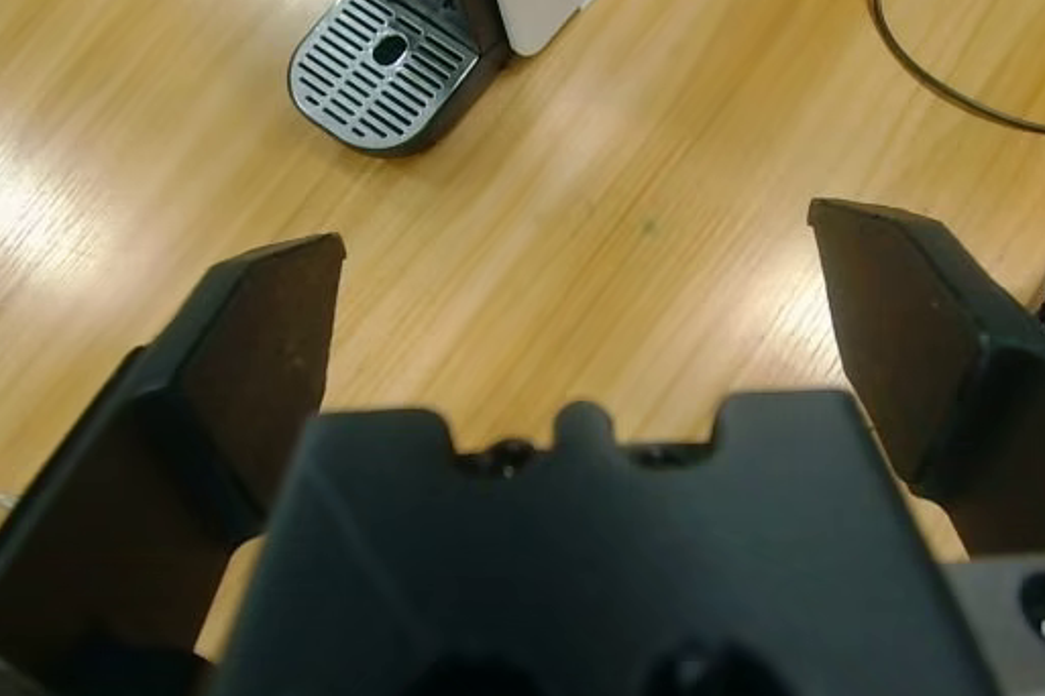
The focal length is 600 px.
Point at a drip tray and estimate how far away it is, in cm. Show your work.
Location: (373, 70)
Opposite edges: (340, 139), (410, 13)
Apparent size = sqrt((410 - 340)^2 + (139 - 13)^2) = 144 px
Actual size: about 7.5 cm
Depth = focal length * actual size / apparent size = 600 * 7.5 / 144 = 31.2 cm
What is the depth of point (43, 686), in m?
0.05
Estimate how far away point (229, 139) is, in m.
0.33
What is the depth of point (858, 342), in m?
0.10
